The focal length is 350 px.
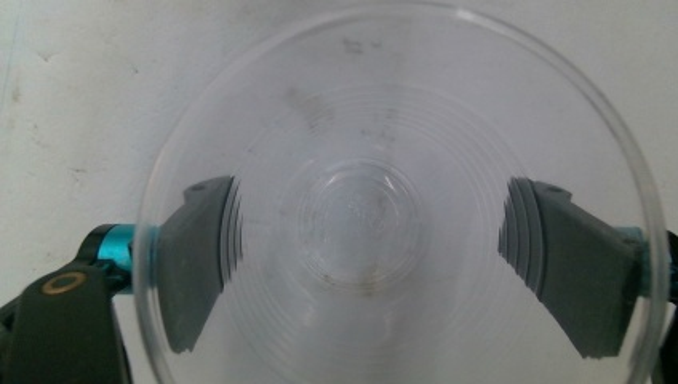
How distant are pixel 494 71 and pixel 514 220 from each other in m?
0.062

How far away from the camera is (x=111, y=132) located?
0.459ft

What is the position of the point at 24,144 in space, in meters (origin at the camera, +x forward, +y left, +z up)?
(0.139, 0.127, 0.019)

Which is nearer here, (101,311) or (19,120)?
(101,311)

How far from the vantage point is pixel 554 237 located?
0.084 metres

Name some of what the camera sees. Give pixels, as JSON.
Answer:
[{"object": "clear plastic cup", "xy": [368, 103]}]

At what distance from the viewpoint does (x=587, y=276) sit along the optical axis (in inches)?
2.85

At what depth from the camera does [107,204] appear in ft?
0.453

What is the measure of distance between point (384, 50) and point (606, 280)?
0.367 ft

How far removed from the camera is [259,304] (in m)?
0.136

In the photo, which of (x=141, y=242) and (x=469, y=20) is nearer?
(x=141, y=242)

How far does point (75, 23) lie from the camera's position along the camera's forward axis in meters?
0.142

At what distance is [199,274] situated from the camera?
0.084m

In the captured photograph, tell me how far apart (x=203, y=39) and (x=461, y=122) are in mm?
111

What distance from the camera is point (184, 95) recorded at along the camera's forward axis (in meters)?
0.141

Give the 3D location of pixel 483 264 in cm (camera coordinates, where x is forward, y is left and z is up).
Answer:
(13.7, -5.7, -2.9)

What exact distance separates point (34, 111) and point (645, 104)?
9.85 inches
